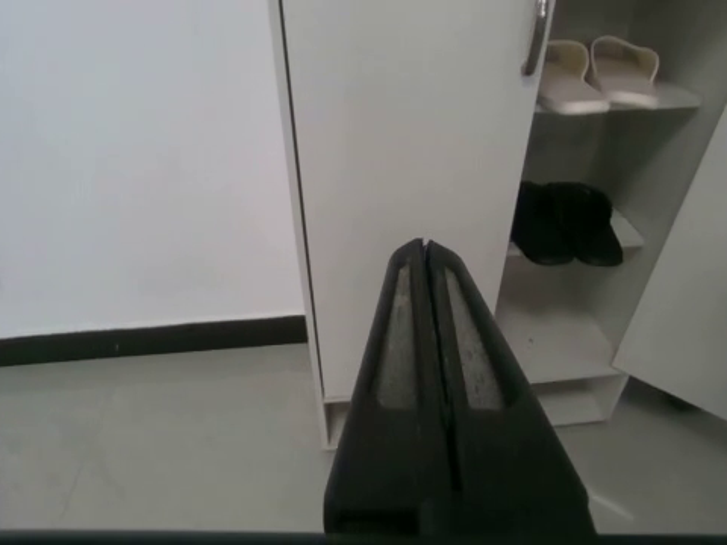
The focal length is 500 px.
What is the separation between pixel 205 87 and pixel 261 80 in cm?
8.4

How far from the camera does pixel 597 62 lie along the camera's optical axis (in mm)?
637

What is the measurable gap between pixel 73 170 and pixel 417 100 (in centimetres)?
60.7

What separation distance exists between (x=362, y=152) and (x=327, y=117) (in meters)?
0.052

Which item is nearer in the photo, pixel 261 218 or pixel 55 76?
pixel 55 76

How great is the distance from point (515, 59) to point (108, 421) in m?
0.921

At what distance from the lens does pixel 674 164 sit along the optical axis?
0.662m

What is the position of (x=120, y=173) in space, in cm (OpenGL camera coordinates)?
(-39.5, 16.1, -82.3)

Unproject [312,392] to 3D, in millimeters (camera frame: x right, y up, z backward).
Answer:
(-99, -239, -980)

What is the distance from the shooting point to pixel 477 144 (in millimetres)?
536

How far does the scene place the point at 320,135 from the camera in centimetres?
50.3

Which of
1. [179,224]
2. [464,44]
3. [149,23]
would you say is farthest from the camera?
[179,224]

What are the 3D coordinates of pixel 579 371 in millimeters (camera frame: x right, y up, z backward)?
(370, -170, -826)

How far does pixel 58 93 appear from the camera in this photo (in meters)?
0.744

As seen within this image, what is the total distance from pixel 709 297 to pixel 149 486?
926 millimetres

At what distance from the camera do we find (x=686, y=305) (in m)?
0.691

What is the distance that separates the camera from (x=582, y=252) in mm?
702

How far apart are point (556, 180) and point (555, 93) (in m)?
0.360

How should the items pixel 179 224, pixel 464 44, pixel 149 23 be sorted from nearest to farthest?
pixel 464 44 → pixel 149 23 → pixel 179 224

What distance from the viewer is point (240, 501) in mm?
824

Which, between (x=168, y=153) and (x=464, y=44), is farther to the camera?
(x=168, y=153)

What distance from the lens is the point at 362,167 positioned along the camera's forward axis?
532mm

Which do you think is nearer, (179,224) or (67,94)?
(67,94)
